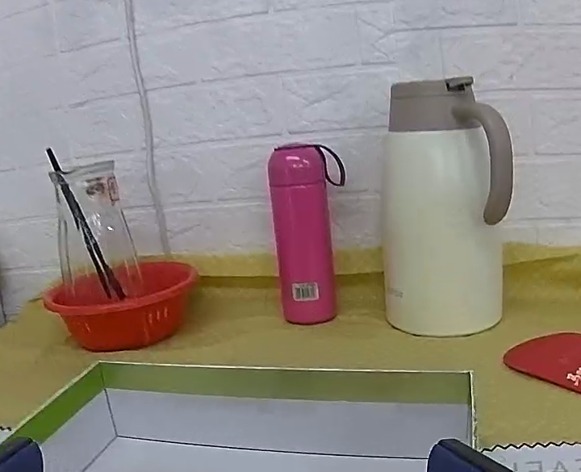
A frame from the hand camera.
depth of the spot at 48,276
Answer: 84.3 centimetres
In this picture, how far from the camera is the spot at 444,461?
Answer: 11.9 centimetres
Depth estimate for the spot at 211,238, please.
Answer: 77.5 centimetres
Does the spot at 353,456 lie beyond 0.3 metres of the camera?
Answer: Yes
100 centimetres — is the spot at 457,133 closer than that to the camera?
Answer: Yes
